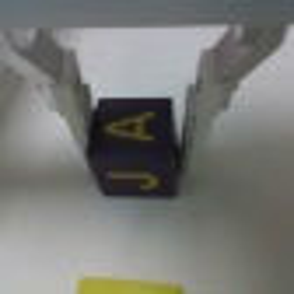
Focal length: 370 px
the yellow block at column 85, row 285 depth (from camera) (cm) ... 11.8
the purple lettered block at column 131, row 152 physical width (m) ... 0.034
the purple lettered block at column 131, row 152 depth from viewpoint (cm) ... 14.6
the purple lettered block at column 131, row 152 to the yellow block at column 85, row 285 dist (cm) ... 5.2
